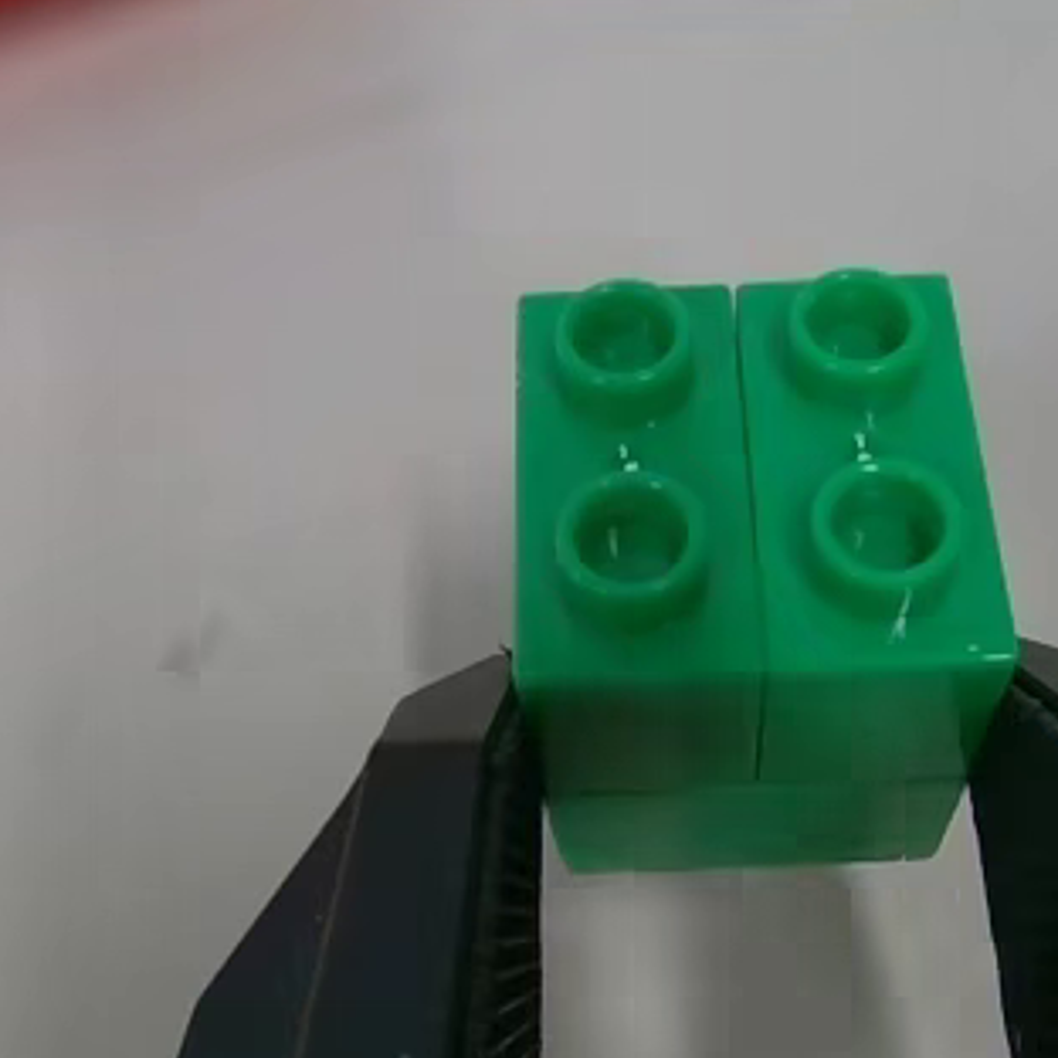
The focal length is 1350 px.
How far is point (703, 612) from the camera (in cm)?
8.9
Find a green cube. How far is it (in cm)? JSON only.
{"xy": [639, 591], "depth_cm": 8.6}
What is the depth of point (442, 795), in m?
0.077
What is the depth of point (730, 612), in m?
0.088
